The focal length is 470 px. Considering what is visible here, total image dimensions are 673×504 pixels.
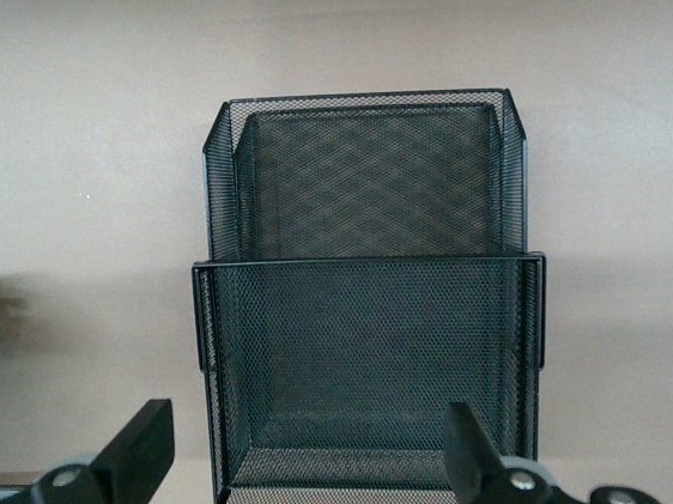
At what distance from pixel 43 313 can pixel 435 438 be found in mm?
453

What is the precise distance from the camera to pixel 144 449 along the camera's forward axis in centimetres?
12.8

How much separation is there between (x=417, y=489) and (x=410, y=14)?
1.424 feet

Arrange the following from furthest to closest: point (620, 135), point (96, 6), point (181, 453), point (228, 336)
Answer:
point (181, 453) > point (96, 6) > point (620, 135) > point (228, 336)

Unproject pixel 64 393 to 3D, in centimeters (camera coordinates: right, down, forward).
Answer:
(-31.3, 16.2, 53.5)

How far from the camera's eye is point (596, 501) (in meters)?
0.097

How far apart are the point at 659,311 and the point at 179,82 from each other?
546 mm

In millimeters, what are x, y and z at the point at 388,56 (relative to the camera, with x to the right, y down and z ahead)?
(52, -195, 457)

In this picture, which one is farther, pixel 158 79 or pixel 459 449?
pixel 158 79

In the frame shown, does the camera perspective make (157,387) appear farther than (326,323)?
Yes

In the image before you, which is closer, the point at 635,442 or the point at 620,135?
the point at 620,135

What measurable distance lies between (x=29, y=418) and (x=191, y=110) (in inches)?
15.85

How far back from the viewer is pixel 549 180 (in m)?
0.457

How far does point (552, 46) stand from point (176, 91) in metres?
0.381

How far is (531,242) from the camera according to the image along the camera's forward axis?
1.528ft

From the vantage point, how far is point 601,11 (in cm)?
43.4

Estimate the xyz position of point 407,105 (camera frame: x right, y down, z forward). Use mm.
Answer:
(71, -145, 456)

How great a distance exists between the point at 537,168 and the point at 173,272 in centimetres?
39.5

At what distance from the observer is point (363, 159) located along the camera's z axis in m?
0.470

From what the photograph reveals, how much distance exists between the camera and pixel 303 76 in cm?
46.7

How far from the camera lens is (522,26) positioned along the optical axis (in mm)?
442

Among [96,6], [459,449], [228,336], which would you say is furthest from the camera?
[96,6]

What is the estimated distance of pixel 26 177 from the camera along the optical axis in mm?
508
